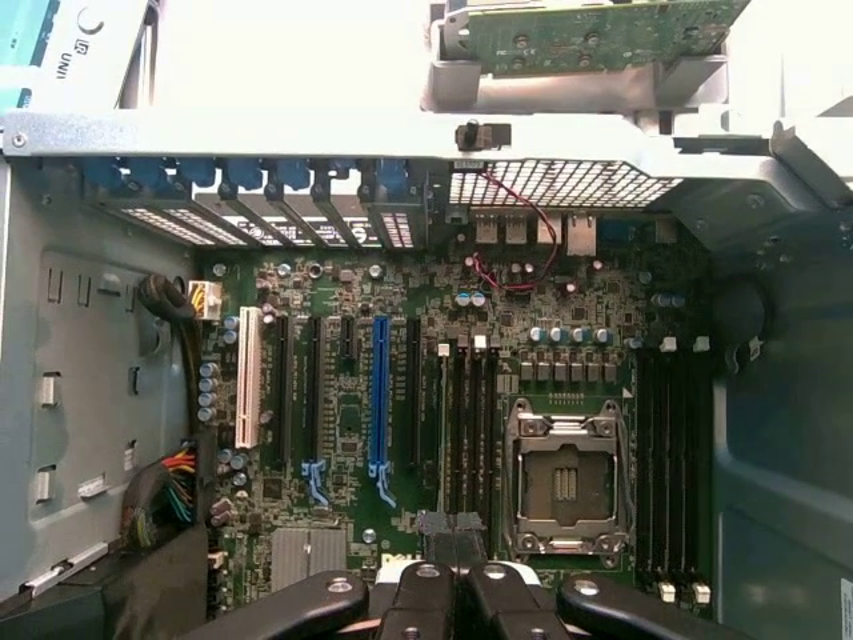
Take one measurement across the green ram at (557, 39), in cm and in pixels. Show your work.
Physical size ≈ 16.1 cm
Edge pixels: (446, 47), (730, 29)
Apparent size = √((730 - 446)² + (47 - 29)²) = 285 px
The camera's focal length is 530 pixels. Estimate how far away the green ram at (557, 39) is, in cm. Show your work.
Distance from the camera = focal length × physical size / apparent size = 530 × 16.1 / 285 = 29.9 cm
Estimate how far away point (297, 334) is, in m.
0.34
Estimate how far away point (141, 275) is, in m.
0.28
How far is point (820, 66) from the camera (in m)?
0.36
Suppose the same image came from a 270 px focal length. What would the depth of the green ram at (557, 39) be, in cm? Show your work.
Distance from the camera = focal length × physical size / apparent size = 270 × 16.1 / 285 = 15.3 cm
